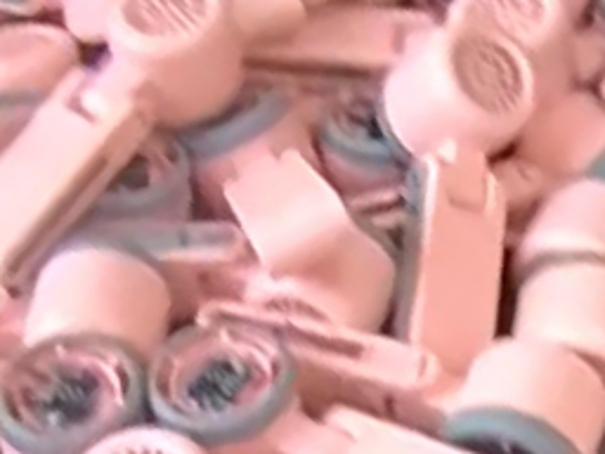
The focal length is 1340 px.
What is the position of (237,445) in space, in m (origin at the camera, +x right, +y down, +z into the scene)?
(-0.024, 0.082, 0.498)

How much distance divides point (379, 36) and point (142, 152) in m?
0.145

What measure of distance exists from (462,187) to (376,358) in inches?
3.60

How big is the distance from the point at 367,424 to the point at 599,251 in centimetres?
13.6

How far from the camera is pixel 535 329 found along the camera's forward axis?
549 millimetres

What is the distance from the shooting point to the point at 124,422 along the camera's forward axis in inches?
19.67

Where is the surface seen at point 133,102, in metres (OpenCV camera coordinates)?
(-0.074, -0.054, 0.583)

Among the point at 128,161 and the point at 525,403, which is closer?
the point at 525,403

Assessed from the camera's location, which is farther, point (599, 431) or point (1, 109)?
point (1, 109)

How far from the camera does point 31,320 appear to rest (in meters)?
0.555

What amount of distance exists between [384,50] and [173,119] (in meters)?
0.133

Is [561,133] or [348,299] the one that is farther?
[561,133]

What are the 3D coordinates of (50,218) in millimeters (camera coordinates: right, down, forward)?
(-108, -4, 573)

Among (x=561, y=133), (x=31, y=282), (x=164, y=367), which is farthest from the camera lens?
(x=561, y=133)

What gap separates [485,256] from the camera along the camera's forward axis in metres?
0.580

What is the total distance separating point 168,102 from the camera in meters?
0.592

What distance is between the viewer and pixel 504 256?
1.922ft

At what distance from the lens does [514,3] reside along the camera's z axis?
643 millimetres

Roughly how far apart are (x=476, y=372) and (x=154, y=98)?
0.604ft

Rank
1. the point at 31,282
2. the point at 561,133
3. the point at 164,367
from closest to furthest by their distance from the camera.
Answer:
the point at 164,367, the point at 31,282, the point at 561,133

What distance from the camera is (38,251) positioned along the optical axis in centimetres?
57.1

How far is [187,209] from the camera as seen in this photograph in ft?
2.010

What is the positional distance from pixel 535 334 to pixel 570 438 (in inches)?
2.04
